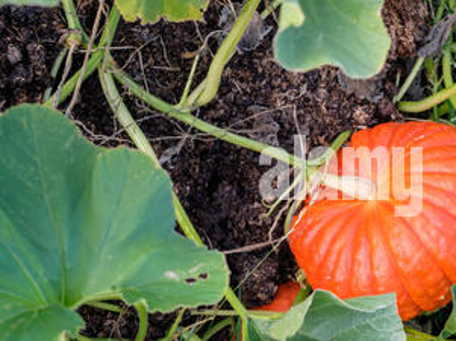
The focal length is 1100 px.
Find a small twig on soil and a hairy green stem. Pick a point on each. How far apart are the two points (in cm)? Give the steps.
Small twig on soil: pixel (87, 58), depth ≈ 137.0 cm
Hairy green stem: pixel (206, 125), depth ≈ 139.2 cm
Offset across the image ≈ 16.7 cm
Depth offset = 139.2 - 137.0 = 2.2 cm
Straight-line distance = √(offset across the image² + depth offset²) = √(16.7² + 2.2²) = 16.8 cm
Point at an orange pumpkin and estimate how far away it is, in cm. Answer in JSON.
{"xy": [403, 217], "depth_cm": 137.0}
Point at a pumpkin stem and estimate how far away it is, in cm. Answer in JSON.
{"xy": [349, 185], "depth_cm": 139.2}
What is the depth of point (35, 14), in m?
1.40
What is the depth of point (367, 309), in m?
1.19
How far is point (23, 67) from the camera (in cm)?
138.4
